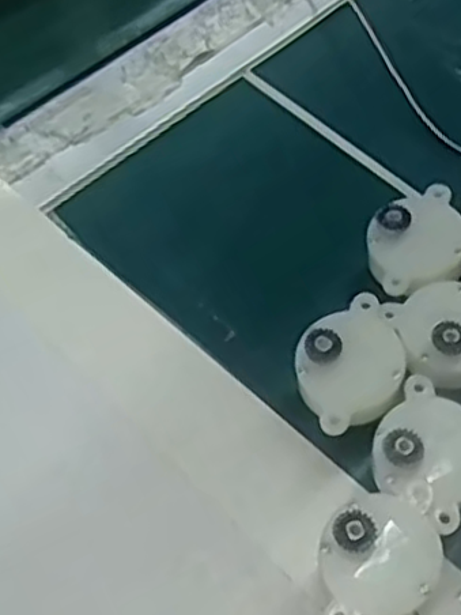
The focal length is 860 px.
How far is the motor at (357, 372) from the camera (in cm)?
26.1
